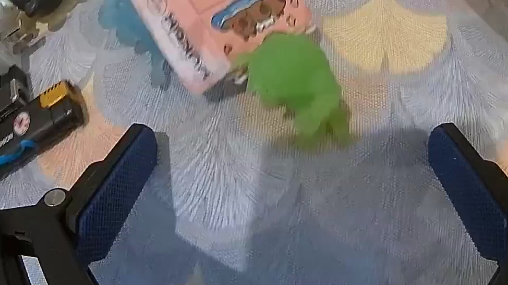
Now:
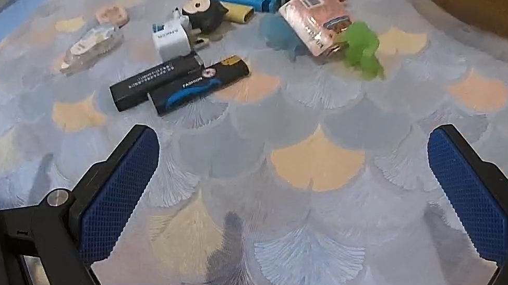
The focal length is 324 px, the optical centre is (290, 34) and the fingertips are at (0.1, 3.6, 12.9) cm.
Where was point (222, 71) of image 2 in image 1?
[38, 120]
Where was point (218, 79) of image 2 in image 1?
[32, 141]
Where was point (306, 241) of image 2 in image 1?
out of view
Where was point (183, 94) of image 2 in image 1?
out of view
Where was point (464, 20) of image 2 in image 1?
out of view
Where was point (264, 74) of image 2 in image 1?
[109, 118]
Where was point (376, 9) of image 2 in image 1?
out of view
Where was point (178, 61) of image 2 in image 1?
out of view
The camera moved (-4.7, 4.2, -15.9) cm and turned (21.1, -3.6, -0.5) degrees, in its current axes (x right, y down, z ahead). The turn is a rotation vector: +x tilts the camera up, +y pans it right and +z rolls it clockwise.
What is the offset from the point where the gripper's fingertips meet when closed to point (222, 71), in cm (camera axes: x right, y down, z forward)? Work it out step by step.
Same point in image 1: (38, 120)
Lens distortion: too large to triangulate
Estimated depth ≈ 24.5 cm
Right of the camera ≈ -5.3 cm
Down from the camera ≈ 2.8 cm
From the fingertips = (right, down, depth) - fingertips = (-5.3, 2.8, 24.5) - (0.1, 3.6, 12.9) = (-5.4, -0.8, 11.6) cm
If I closed now, would that point be between the fingertips? no
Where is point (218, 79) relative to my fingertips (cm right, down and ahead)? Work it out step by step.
Same point in image 1: (32, 141)
Lens distortion: too large to triangulate
Estimated depth ≈ 23.9 cm
Right of the camera ≈ -5.5 cm
Down from the camera ≈ 3.4 cm
From the fingertips = (right, down, depth) - fingertips = (-5.5, 3.4, 23.9) - (0.1, 3.6, 12.9) = (-5.6, -0.2, 11.0) cm
If I closed now, would that point be between the fingertips? no
